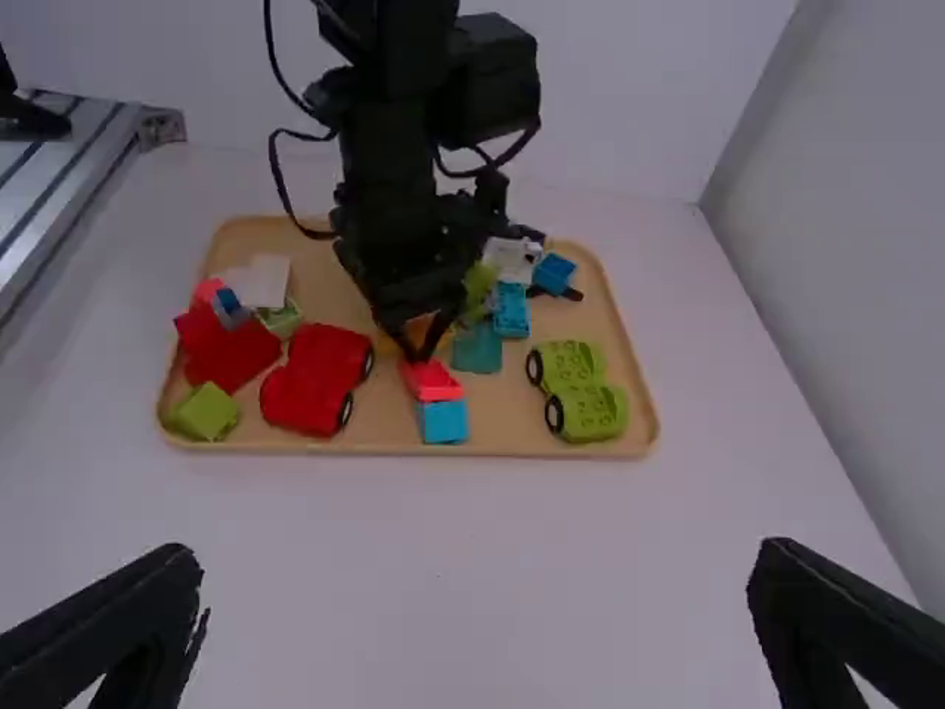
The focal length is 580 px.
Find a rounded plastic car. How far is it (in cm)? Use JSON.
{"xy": [310, 375], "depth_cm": 42.0}
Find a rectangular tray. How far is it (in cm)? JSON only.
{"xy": [510, 426], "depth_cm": 45.2}
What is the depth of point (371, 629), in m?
0.337
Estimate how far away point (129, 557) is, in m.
0.341
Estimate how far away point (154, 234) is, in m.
0.534
